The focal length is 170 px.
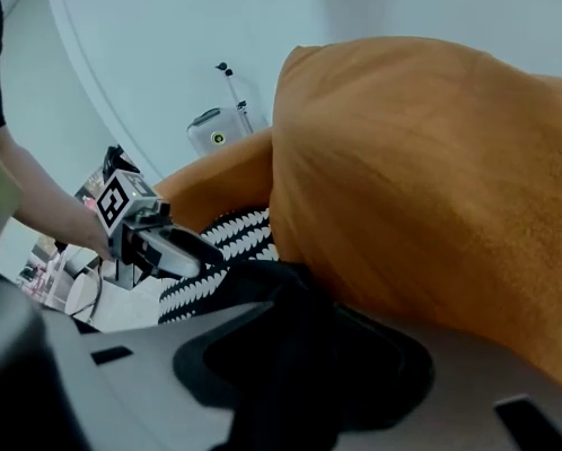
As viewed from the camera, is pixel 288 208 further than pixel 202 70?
No

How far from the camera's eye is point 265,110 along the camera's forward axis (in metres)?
0.976

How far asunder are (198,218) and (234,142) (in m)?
0.219

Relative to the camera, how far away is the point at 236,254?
1.300 ft

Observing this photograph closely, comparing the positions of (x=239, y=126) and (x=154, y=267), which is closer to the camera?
(x=154, y=267)

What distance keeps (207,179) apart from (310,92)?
30.6 cm

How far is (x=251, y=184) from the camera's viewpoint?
1.353 feet

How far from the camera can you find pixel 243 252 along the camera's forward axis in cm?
39.3

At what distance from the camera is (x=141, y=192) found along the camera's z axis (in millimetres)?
219

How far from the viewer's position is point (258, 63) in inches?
30.04

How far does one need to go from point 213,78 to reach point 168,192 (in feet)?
2.953

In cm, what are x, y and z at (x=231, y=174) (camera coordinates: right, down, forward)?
(-11.5, -11.6, 38.3)

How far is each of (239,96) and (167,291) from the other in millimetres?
1065

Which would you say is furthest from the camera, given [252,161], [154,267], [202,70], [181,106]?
[181,106]

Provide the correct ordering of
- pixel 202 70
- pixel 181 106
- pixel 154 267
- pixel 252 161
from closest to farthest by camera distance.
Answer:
pixel 154 267 < pixel 252 161 < pixel 202 70 < pixel 181 106

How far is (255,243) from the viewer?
39.3 centimetres

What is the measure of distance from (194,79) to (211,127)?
1.144 feet

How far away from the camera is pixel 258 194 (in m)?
0.441

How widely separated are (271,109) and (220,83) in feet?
1.162

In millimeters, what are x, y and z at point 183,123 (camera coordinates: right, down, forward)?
(-643, -641, 937)

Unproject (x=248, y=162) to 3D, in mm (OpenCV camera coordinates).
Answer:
(-75, -143, 373)

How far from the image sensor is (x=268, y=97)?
923 millimetres

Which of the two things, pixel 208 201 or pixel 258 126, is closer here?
pixel 208 201
